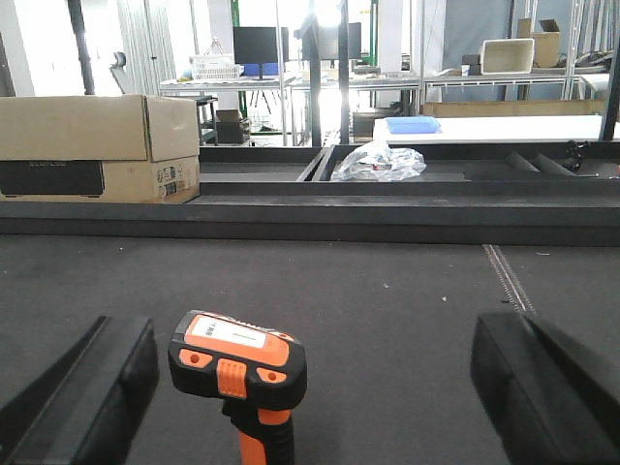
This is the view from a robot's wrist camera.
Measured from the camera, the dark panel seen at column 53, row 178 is 107.4 centimetres away.
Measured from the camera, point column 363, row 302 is 73.8 centimetres away.
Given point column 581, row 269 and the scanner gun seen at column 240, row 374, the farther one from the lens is point column 581, row 269.
